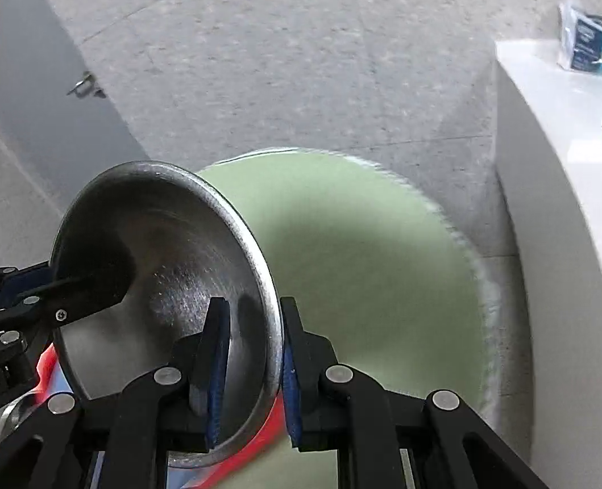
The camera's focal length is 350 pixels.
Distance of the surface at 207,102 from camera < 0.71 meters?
no

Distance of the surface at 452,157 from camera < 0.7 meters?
no

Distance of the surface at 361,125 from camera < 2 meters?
yes

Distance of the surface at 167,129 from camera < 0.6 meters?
no

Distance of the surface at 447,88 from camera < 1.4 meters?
yes

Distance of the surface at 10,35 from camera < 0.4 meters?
no

